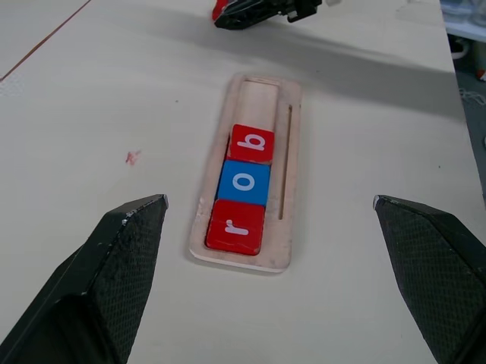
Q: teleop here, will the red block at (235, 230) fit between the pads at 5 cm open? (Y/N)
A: Y
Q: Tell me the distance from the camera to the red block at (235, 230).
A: 17.6 cm
